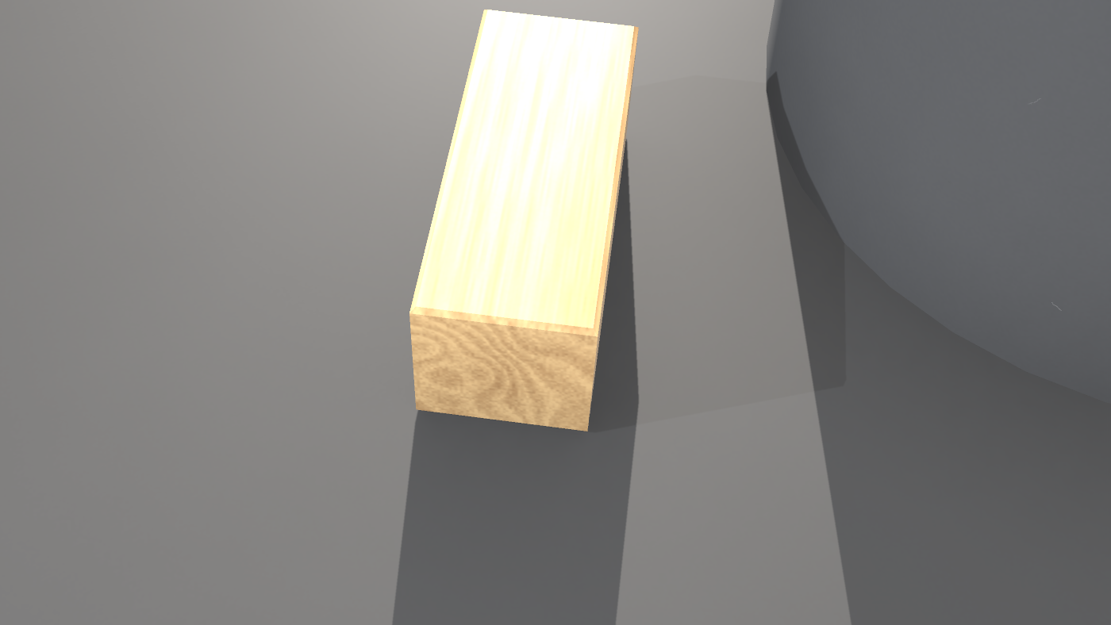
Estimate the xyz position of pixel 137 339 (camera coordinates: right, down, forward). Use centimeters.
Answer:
(-7.4, 0.5, 23.9)

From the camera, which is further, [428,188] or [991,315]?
[428,188]

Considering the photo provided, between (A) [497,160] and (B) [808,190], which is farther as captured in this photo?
(B) [808,190]

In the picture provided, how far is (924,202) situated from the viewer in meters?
0.234

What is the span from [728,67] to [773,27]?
0.013m

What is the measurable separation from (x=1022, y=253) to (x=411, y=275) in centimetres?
10.7

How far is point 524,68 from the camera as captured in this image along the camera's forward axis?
0.245m

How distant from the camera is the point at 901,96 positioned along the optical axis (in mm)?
227

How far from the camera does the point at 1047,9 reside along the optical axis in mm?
193

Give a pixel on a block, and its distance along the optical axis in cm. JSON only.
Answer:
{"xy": [525, 224], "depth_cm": 22.2}

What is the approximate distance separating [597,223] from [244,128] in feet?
0.291

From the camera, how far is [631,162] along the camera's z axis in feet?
0.890

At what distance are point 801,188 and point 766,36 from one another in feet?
0.150

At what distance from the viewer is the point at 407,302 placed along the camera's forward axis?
0.809 feet

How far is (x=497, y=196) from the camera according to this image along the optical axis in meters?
0.225

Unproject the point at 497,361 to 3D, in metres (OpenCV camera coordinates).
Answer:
(-0.009, 0.008, 0.217)

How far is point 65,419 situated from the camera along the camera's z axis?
22.8cm

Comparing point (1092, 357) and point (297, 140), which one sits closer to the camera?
point (1092, 357)
